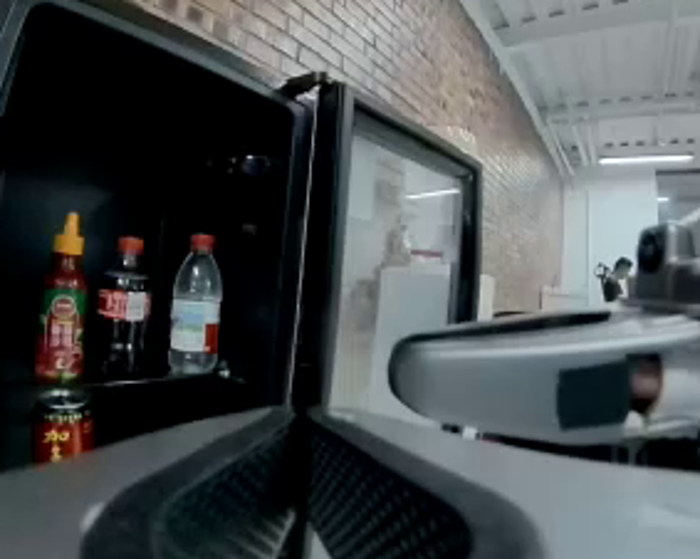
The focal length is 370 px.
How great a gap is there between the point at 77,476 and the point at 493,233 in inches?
101.51

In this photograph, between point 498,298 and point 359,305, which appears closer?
point 359,305

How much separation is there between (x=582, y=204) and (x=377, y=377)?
5.162 meters

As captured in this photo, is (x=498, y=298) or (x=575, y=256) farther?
(x=575, y=256)

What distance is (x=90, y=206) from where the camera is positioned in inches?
19.82

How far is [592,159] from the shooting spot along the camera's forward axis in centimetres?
447.8

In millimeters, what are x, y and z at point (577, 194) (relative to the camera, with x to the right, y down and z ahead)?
(3040, -1052, 4616)

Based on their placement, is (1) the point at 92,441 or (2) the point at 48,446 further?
(1) the point at 92,441

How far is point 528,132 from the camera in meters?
3.173

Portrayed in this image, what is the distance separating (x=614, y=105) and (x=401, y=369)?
4.788 meters

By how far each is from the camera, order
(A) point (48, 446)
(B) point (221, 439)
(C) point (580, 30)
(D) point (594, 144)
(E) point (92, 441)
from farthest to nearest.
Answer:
(D) point (594, 144)
(C) point (580, 30)
(E) point (92, 441)
(A) point (48, 446)
(B) point (221, 439)

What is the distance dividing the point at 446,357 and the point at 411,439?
0.116 feet

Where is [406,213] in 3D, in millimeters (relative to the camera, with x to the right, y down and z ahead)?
(86, -96, 552)

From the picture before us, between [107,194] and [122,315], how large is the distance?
0.930 ft

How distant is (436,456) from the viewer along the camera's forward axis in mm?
83

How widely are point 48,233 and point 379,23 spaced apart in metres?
1.306

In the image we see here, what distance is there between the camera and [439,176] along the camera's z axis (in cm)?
61.0

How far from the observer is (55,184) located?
1.488 ft

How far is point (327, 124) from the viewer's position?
16.28 inches

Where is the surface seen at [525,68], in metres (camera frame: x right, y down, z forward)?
(1.686, -1.894, 3.049)

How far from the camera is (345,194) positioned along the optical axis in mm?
412

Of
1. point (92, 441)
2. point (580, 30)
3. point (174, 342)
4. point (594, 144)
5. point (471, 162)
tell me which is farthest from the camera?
point (594, 144)

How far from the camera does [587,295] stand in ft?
14.760
